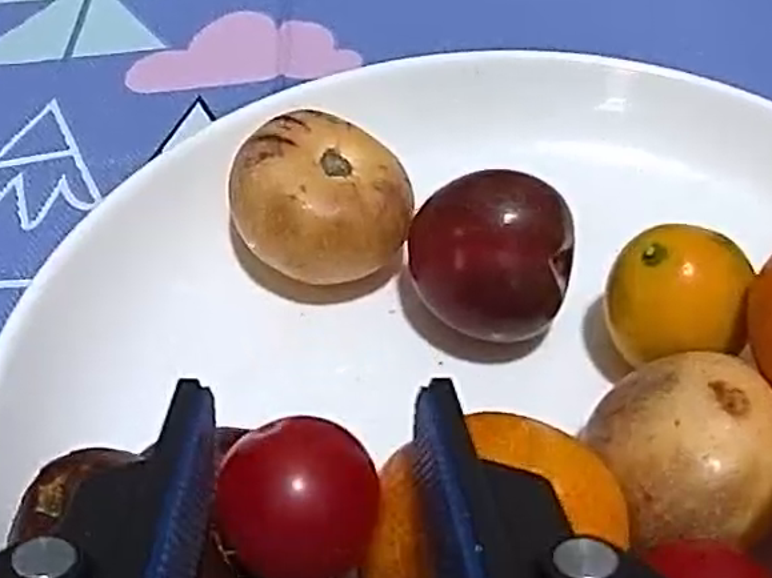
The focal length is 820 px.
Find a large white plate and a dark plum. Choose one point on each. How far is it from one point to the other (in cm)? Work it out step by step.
Large white plate: at (592, 128), depth ~ 23.5 cm
Dark plum: at (492, 255), depth ~ 17.6 cm
Gap across the image ~ 5.6 cm
Depth gap = 23.5 - 17.6 = 5.9 cm
Straight-line distance = sqrt(gap across the image**2 + depth gap**2) = sqrt(5.6**2 + 5.9**2) = 8.1 cm
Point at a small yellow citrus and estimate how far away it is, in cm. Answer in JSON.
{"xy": [679, 294], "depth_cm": 16.2}
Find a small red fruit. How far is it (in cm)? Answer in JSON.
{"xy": [299, 501], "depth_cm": 11.6}
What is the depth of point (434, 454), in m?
0.105
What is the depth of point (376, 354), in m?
0.195
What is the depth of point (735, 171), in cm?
22.2
